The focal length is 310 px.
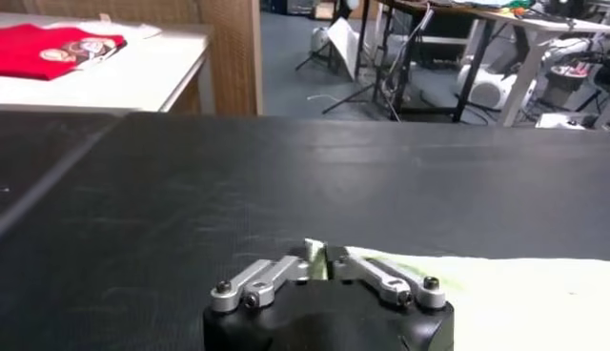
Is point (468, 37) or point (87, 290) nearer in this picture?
point (87, 290)

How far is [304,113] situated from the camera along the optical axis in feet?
7.73

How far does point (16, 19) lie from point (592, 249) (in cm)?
119.9

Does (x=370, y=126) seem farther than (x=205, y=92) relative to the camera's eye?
No

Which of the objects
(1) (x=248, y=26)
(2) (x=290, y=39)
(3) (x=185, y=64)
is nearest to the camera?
(3) (x=185, y=64)

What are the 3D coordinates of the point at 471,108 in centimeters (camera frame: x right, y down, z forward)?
(138.1, -56.6, 259.0)

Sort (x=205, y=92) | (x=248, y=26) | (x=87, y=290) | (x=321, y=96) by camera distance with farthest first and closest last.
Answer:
(x=321, y=96) > (x=205, y=92) > (x=248, y=26) > (x=87, y=290)

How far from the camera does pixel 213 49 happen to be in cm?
101.2

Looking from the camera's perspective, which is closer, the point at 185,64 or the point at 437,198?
the point at 437,198

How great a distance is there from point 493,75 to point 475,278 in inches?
107.58

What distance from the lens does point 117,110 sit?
1.330ft

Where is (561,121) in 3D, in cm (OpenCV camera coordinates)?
(148.3, -31.6, 179.2)

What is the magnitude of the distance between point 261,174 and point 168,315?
155mm

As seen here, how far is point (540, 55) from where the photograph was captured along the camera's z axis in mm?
1405

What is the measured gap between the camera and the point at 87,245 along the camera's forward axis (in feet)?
0.74

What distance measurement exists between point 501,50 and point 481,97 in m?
0.79

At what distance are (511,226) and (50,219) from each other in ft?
1.26

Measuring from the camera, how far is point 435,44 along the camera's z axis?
3.54 meters

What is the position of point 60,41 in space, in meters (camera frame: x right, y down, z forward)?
(-0.446, -0.245, 0.565)

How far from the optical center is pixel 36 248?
0.22 m

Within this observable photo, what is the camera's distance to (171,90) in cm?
52.0

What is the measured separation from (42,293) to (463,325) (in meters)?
0.28

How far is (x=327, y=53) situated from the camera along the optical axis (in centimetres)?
346.1
